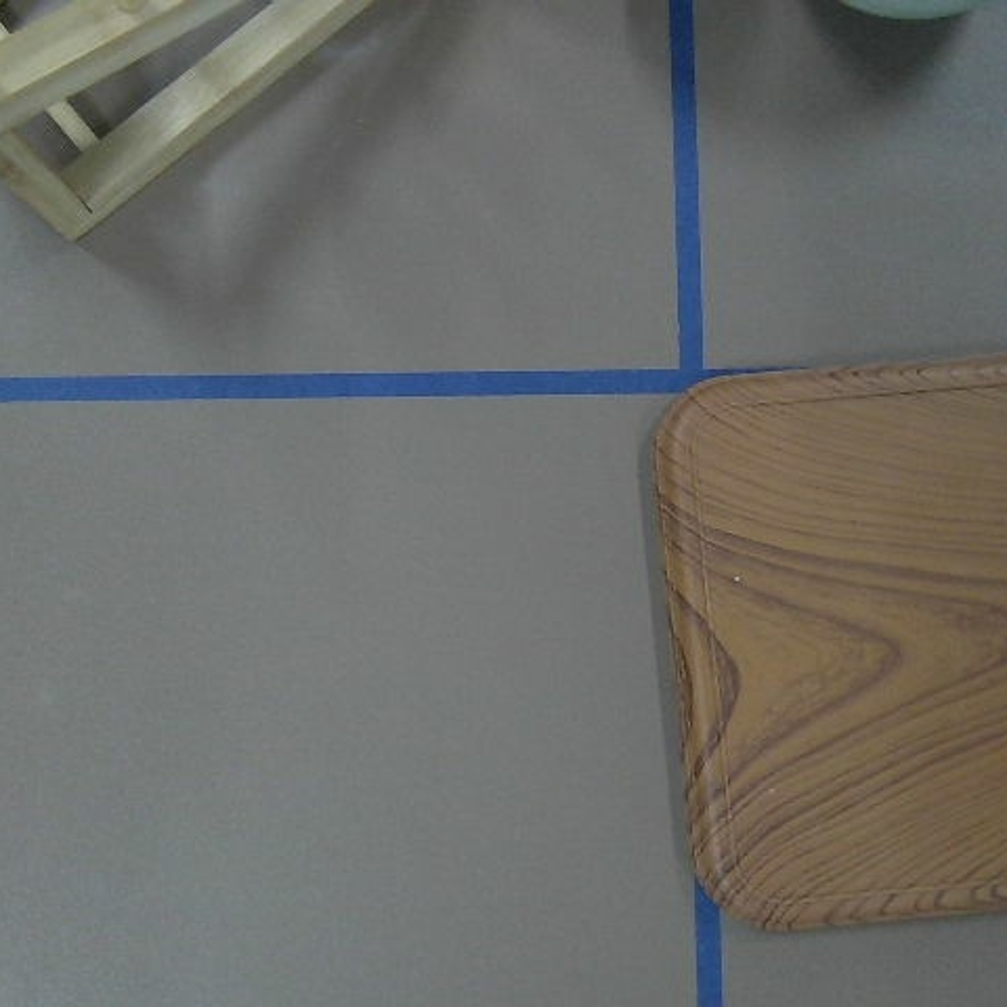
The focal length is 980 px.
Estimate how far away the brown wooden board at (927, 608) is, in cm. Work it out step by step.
Physical size ≈ 21.4 cm
Edges: (909, 365), (950, 913)
Size in the image = sqrt((950 - 909)^2 + (913 - 365)^2) = 550 px
Depth = focal length * physical size / size in the image = 980 * 21.4 / 550 = 38.1 cm
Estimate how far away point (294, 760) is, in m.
0.39
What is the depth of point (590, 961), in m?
0.38
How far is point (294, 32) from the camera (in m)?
0.40
